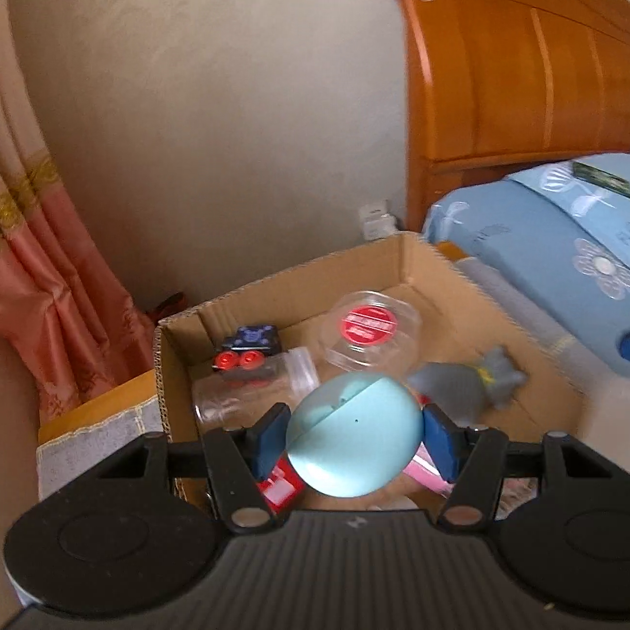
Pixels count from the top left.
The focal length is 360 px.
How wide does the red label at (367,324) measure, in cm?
4.4 cm

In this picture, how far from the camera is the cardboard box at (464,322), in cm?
30.5 cm

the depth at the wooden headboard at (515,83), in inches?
24.5 in

